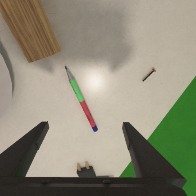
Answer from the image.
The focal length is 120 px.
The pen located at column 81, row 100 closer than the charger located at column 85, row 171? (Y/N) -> Y.
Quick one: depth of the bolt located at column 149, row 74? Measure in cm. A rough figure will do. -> 20
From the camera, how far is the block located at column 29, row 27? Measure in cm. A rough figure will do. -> 14
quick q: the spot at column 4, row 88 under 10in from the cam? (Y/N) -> Y.
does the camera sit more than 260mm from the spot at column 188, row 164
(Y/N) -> Y.
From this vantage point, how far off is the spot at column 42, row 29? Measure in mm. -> 137
